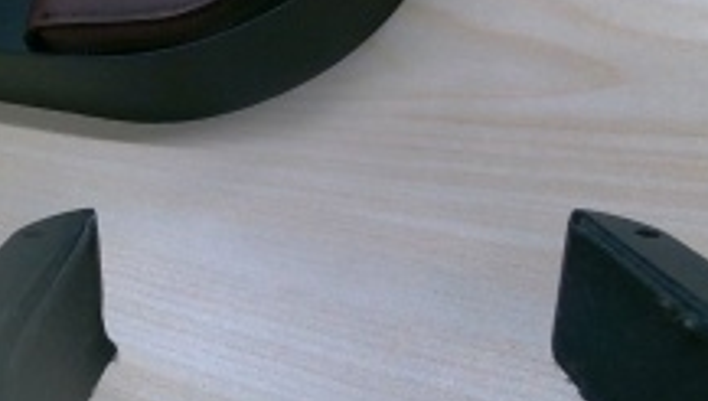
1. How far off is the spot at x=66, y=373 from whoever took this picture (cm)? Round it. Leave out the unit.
8
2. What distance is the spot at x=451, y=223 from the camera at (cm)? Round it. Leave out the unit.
17
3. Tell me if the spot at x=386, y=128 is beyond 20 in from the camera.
no
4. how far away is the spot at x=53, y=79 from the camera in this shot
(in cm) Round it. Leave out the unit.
20
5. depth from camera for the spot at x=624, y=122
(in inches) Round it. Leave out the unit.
7
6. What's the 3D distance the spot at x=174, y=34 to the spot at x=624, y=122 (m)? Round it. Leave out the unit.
0.12
